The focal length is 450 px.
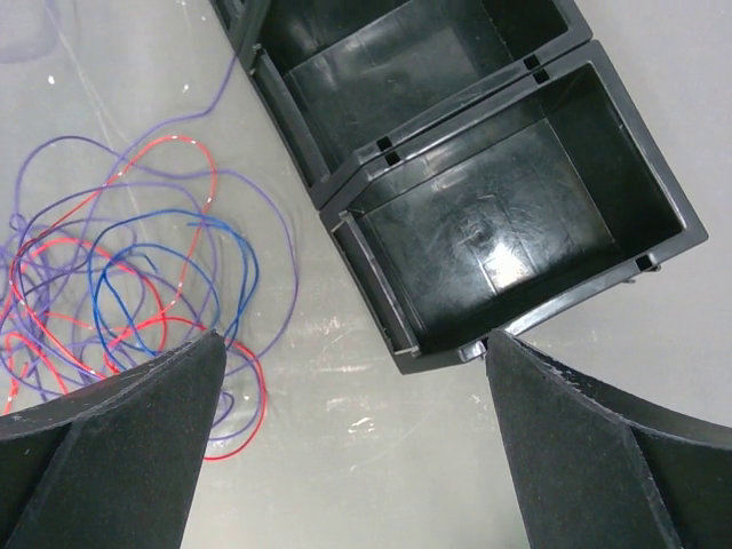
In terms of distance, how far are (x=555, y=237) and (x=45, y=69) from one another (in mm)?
413

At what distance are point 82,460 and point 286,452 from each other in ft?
0.904

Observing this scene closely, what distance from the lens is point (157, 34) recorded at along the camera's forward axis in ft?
1.126

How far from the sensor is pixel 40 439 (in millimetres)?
64

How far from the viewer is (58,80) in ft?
1.155

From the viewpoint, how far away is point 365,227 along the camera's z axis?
1.037 ft

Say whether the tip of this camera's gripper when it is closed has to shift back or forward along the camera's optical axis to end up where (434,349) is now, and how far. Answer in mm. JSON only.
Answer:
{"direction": "forward", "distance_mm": 121}

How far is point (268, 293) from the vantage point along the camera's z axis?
1.090 feet

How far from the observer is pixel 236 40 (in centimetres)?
29.7

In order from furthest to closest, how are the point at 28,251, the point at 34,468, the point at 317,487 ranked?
the point at 28,251, the point at 317,487, the point at 34,468

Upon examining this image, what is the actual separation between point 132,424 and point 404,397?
250 millimetres

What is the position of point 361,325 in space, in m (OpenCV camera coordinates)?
(-0.003, 0.034, 0.324)

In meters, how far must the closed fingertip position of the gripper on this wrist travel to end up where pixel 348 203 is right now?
0.136

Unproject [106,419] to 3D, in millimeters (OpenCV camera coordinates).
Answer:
(-47, 25, 80)

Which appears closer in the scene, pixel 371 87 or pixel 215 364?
pixel 215 364

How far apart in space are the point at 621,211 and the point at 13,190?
44.9 centimetres

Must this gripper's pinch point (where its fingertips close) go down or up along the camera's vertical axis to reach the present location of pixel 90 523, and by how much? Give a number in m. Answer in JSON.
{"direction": "down", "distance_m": 0.022}

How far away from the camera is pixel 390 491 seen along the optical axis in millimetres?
321

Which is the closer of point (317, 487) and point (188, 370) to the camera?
point (188, 370)

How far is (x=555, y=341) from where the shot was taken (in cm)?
31.0

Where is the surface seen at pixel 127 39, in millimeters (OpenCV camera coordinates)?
(-186, -187, 346)

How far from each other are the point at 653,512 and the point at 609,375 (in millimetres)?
273

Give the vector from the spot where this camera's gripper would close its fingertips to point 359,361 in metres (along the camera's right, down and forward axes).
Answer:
(-0.001, 0.040, 0.175)

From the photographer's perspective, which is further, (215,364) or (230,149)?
(230,149)

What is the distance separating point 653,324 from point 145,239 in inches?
14.68

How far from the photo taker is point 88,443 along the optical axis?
74 mm

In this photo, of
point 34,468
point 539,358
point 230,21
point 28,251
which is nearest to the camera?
point 34,468
